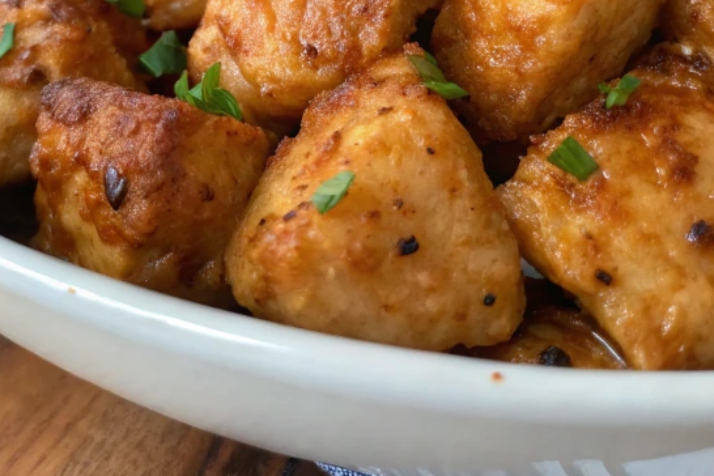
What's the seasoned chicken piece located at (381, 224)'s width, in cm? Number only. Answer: 4.0
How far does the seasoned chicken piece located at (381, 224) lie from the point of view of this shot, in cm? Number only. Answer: 26.1
